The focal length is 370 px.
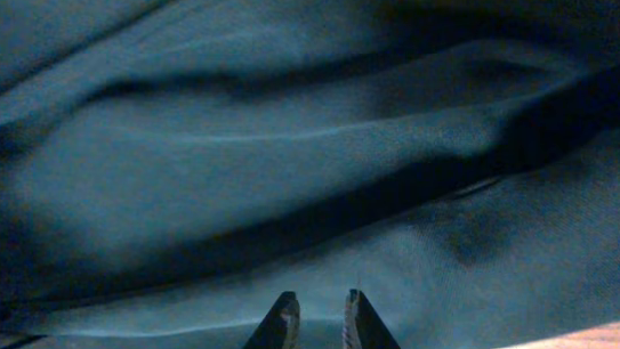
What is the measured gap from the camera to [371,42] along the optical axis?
14.6cm

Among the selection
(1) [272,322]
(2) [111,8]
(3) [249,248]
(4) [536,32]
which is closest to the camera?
(1) [272,322]

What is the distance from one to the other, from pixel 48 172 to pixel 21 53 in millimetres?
60

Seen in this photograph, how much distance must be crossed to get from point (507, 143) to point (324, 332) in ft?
0.42

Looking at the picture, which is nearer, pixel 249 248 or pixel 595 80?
pixel 595 80

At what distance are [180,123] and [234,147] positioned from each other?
27 mm

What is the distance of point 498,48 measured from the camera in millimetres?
135

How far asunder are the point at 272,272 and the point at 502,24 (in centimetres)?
14.5

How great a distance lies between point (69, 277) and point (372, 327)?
8.11 inches

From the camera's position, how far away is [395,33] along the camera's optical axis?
0.14 meters

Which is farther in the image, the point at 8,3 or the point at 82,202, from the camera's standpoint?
the point at 82,202

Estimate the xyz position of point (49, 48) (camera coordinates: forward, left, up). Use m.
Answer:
(0.172, 0.118, 0.057)

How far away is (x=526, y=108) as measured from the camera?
0.463 feet

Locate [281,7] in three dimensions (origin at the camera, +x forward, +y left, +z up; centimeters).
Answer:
(14.5, 1.1, 6.4)

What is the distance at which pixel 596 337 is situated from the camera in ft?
0.52

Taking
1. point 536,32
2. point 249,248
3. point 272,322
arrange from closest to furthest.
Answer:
point 272,322 → point 536,32 → point 249,248

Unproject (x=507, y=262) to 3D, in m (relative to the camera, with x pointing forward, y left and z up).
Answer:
(0.152, -0.083, -0.037)

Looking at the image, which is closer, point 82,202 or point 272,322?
point 272,322

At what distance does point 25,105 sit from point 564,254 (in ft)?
0.84

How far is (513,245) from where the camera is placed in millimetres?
149

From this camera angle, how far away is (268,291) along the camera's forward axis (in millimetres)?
185

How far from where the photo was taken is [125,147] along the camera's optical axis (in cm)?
18.5

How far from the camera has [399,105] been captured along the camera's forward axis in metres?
0.15
